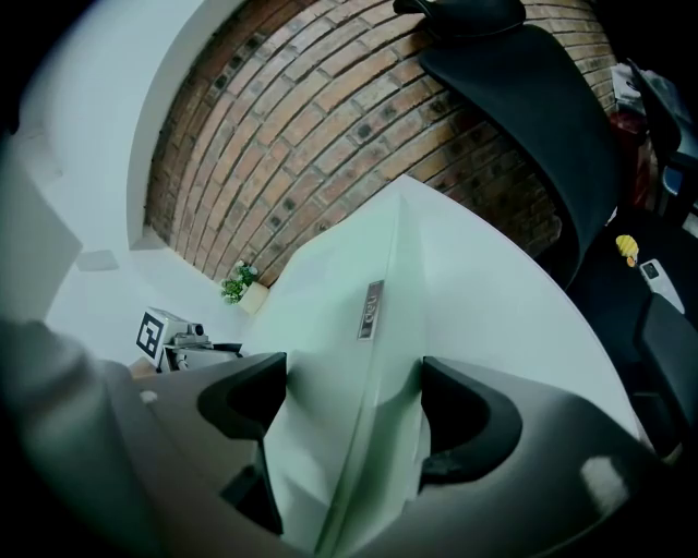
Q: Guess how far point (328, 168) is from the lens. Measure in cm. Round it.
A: About 39 cm.
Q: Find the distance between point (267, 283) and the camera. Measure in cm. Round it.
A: About 67 cm.
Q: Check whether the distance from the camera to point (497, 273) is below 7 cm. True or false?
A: False.
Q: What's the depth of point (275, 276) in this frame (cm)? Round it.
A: About 64 cm.
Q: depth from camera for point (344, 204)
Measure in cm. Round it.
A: About 45 cm.
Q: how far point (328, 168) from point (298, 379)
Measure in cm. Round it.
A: About 46 cm.
